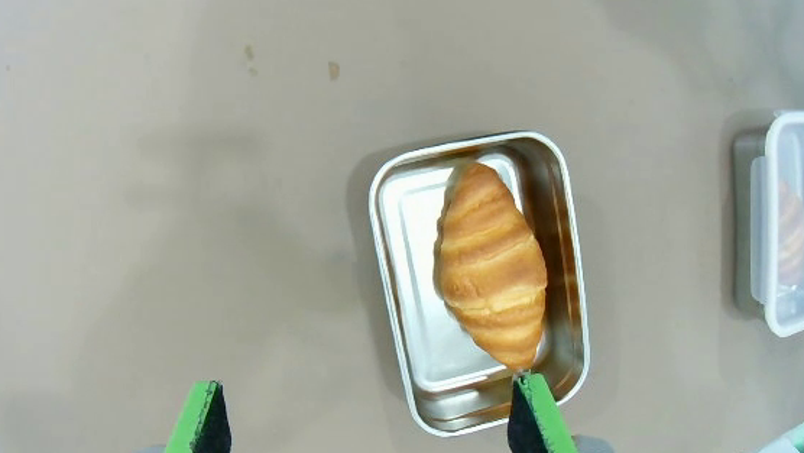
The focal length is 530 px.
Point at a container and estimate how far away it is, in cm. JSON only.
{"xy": [774, 159], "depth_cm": 31.1}
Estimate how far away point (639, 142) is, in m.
0.363
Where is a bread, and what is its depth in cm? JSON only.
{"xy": [490, 268], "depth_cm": 32.0}
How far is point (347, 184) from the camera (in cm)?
35.2
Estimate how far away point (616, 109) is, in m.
0.358
